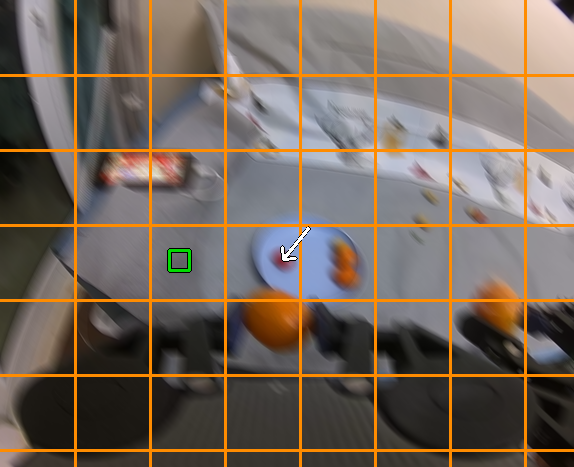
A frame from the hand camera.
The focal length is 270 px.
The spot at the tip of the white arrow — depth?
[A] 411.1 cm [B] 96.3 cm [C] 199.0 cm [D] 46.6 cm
D
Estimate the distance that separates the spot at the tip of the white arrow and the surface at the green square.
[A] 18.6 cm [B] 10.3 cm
A
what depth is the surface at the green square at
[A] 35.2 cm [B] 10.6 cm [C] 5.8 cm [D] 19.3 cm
A
